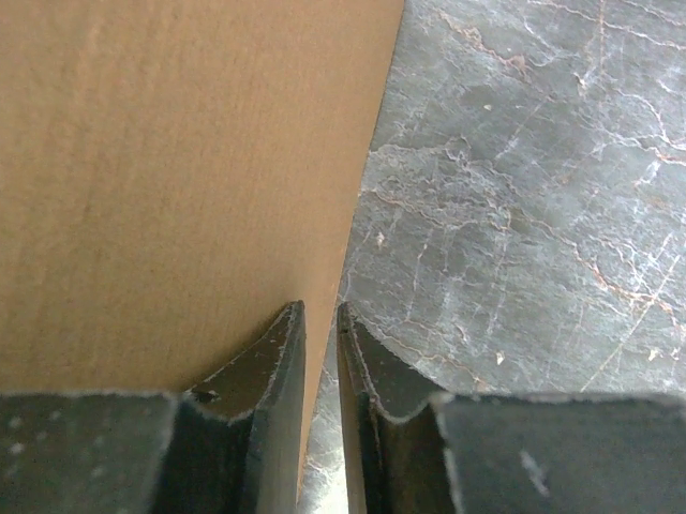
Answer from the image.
Input: Depth of the surface at (523,21) from the viewer in cm?
Output: 20.3 centimetres.
Input: Give me the range from the camera to the surface at (309,101). Measure in cm.
Output: 13.0 centimetres or so.
Input: What distance is the surface at (561,180) from the camera at in cm?
Output: It's about 19.7 centimetres away.
